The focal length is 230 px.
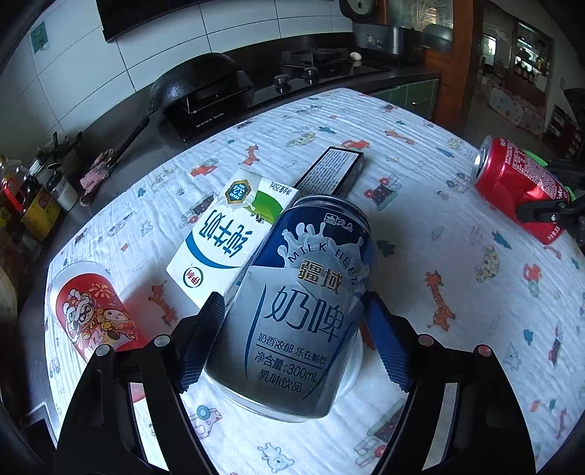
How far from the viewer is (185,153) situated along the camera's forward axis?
1.136 feet

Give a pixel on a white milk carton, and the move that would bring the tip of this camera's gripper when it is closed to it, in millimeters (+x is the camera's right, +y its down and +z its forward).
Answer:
(227,234), offset (-48, -36, 27)

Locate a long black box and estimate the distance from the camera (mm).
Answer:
(329,172), 226 mm

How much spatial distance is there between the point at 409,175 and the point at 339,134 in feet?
0.412

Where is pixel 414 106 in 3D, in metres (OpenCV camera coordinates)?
(0.493, -0.533, 0.725)

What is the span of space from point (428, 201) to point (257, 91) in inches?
21.15

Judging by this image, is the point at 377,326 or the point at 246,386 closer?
the point at 246,386

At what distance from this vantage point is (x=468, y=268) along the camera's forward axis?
16.3 cm

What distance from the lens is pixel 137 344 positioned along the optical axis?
125 mm

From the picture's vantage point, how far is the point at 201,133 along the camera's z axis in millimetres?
407

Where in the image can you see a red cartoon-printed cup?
(91,307)

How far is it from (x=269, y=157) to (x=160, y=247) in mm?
181

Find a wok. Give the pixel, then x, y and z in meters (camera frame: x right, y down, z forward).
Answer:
[194, 80], at (-0.265, -0.410, 0.450)

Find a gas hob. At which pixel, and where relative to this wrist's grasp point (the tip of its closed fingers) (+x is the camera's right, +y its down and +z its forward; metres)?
[311,59], offset (0.056, -0.632, 0.457)

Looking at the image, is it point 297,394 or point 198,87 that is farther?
point 198,87

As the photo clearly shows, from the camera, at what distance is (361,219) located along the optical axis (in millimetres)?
124

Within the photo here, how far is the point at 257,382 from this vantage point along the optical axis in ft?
0.241

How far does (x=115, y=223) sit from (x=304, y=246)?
324 mm

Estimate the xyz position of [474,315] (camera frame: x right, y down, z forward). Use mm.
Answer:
(153, 68, 137)

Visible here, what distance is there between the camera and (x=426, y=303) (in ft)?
0.504

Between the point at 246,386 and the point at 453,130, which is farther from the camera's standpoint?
the point at 453,130

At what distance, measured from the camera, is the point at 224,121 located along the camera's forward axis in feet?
1.392
